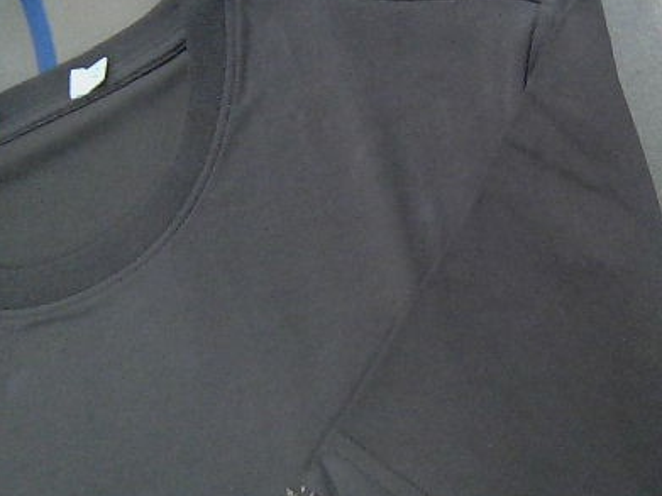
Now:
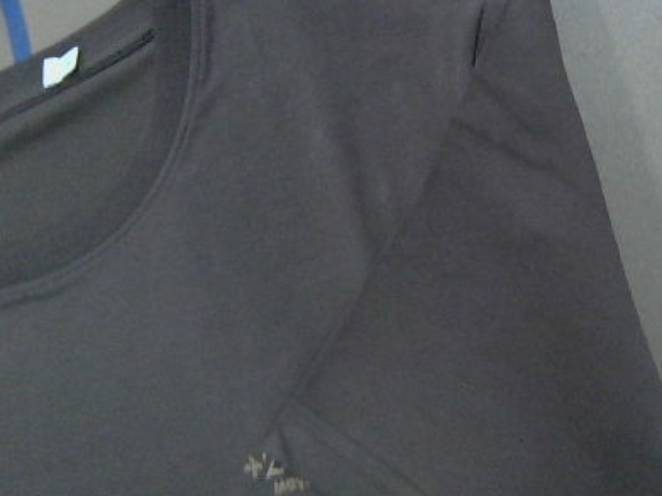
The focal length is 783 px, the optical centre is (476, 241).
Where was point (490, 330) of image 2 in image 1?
[543, 360]
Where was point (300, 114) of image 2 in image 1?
[340, 131]
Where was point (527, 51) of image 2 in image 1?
[581, 68]
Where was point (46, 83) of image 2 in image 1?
[73, 95]
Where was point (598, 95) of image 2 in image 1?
[657, 115]
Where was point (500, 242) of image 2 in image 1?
[553, 268]
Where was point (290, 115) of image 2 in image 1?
[330, 133]
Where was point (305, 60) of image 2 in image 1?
[346, 75]
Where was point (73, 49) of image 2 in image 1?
[102, 60]
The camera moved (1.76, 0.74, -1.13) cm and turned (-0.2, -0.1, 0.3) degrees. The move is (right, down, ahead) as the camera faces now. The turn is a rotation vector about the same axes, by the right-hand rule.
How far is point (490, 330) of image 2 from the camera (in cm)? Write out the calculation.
Match in image 1: (543, 360)
Lens distortion: small
With the camera's turn undone = (543, 360) rotated by (0.2, 0.1, -0.3) degrees = (545, 357)
Disparity in x = 545 - 490 = 55 px
Pixels from centre = 545 - 476 = 69 px
Depth = (focal length * move right - pixels from centre * move ahead) / disparity = (783 * 1.76 - 69 * (-1.13)) / 55 = (1378.08 - (-77.97)) / 55 = 1456.05 / 55 = 26.5 cm
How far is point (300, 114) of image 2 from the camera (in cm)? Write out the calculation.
Match in image 1: (340, 131)
Lens distortion: small
With the camera's turn undone = (340, 131) rotated by (0.2, 0.1, -0.3) degrees = (341, 129)
Disparity in x = 341 - 300 = 41 px
Pixels from centre = 341 - 476 = -135 px
Depth = (focal length * move right - pixels from centre * move ahead) / disparity = (783 * 1.76 - (-135) * (-1.13)) / 41 = (1378.08 - 152.55) / 41 = 1225.53 / 41 = 29.9 cm
